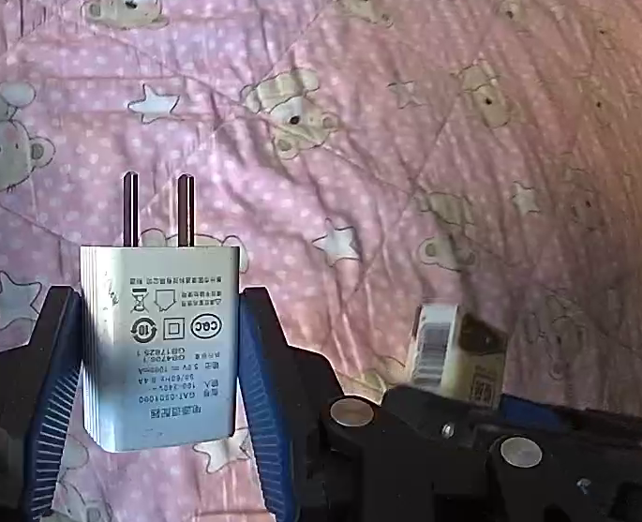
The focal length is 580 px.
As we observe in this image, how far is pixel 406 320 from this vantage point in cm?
34.6

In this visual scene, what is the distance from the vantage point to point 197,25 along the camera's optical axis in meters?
0.32

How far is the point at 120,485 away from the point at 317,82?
26.2 centimetres

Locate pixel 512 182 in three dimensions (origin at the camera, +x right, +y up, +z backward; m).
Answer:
(0.148, 0.053, -0.423)

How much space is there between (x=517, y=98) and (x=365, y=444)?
1.419 feet

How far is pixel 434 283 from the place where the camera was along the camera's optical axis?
0.36 m

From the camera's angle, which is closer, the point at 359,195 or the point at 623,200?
the point at 359,195

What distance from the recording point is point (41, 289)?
0.25m

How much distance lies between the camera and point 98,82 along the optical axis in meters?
0.29

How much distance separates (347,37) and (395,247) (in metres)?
0.15

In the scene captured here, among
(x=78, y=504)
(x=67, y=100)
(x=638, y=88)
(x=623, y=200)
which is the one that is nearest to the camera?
(x=78, y=504)

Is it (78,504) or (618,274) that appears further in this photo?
(618,274)

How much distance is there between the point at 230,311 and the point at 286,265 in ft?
0.66

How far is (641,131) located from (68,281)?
582 mm

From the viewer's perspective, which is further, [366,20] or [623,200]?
[623,200]

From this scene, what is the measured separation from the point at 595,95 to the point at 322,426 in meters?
0.55

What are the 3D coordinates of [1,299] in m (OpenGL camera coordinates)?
(-0.146, -0.022, -0.239)

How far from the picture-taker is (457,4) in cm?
45.4

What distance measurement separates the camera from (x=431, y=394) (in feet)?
0.72

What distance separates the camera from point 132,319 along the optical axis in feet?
0.34

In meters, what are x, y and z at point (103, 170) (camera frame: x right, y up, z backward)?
(-0.111, 0.046, -0.277)

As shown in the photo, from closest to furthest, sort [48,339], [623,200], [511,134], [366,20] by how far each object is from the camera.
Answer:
[48,339]
[366,20]
[511,134]
[623,200]

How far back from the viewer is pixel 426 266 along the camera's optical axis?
36.2cm
